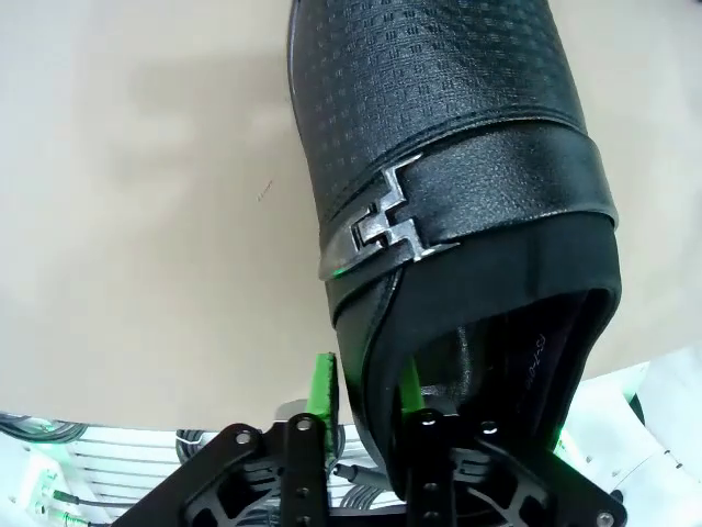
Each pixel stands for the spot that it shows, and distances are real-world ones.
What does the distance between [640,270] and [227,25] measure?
0.879 feet

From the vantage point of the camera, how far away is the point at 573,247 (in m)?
0.08

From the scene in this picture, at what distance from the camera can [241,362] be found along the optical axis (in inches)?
7.19

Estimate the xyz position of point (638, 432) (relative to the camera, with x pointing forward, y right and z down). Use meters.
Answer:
(0.394, 0.383, 0.218)

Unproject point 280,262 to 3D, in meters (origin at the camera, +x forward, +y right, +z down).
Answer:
(0.166, -0.030, -0.002)

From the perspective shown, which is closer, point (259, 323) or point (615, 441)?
point (259, 323)

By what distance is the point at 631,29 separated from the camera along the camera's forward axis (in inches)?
5.67

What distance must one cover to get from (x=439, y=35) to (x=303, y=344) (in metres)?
0.14

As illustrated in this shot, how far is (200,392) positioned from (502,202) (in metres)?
0.17

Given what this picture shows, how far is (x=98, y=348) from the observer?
165 millimetres

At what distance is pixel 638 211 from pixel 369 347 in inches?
7.95

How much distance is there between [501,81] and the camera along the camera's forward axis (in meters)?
0.08

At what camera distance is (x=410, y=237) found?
0.278 ft

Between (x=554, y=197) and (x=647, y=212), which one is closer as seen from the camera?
(x=554, y=197)

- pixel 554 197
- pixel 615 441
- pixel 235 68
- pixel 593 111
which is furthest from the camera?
pixel 615 441

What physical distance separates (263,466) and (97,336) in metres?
0.12

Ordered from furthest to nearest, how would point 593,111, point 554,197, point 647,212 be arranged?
point 647,212 → point 593,111 → point 554,197

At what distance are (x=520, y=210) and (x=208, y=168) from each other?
115 millimetres

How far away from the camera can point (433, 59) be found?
8.5 cm

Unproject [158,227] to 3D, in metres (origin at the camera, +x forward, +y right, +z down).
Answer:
(0.149, -0.079, -0.016)

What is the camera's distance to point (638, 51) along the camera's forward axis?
0.15m

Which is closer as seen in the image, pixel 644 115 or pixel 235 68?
pixel 235 68

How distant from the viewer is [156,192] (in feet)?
0.47
